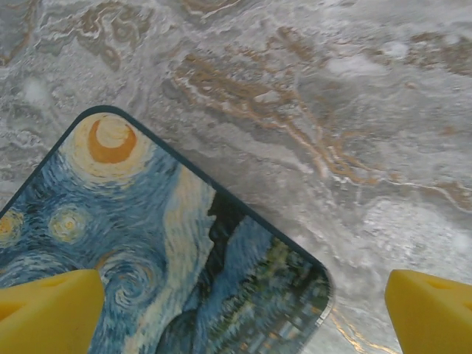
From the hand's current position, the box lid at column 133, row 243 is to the left.
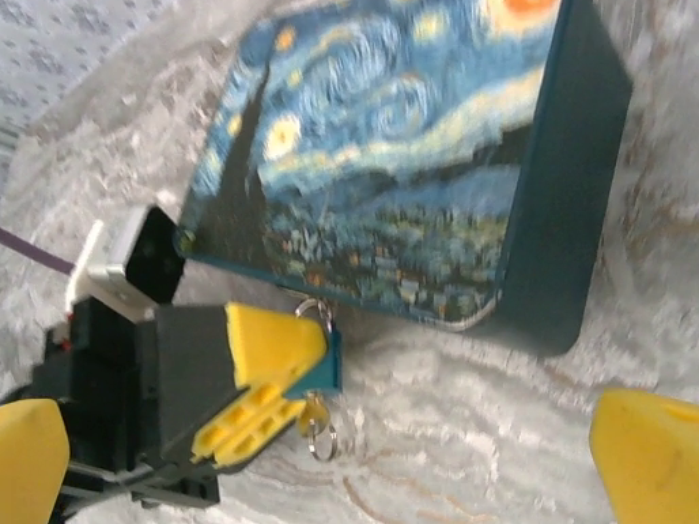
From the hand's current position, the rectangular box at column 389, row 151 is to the right.
